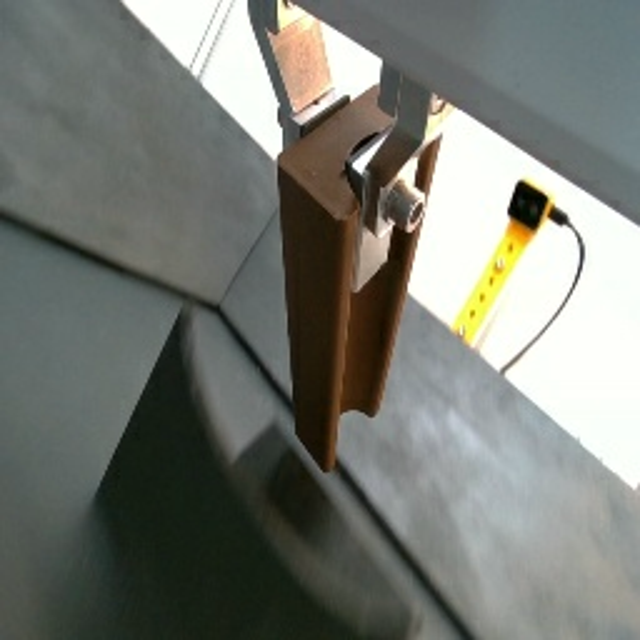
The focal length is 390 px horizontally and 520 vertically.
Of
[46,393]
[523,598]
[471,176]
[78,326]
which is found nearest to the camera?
[46,393]

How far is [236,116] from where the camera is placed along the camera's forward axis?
0.82 m

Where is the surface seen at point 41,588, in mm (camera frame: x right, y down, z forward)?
(-90, 66, 129)

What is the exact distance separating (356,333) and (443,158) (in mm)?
477

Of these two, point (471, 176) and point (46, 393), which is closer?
point (46, 393)

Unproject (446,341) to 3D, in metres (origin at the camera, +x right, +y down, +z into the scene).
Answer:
(0.154, 0.016, 0.450)

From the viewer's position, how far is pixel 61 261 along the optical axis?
1.000ft

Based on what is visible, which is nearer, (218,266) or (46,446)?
(46,446)

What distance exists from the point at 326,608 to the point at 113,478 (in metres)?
0.11

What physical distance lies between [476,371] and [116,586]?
377 millimetres

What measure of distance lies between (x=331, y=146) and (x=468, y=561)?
28.8 centimetres

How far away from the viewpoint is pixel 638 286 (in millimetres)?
455

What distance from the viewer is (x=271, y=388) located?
0.41 meters

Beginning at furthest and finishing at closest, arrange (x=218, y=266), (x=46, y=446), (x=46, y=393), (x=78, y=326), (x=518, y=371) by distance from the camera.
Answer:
(x=518, y=371)
(x=218, y=266)
(x=78, y=326)
(x=46, y=393)
(x=46, y=446)

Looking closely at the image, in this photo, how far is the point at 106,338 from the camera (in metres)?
0.27

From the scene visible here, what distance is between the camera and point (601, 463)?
368 millimetres

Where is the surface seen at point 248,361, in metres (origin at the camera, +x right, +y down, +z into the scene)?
(-0.069, 0.031, 0.424)

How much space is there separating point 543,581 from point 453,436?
110 millimetres

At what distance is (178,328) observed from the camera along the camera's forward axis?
6.27 inches

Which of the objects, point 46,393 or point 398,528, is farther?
point 398,528

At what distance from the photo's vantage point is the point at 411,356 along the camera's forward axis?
1.419ft

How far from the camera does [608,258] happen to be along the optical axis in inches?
18.61

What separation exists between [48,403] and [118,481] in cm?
5.6
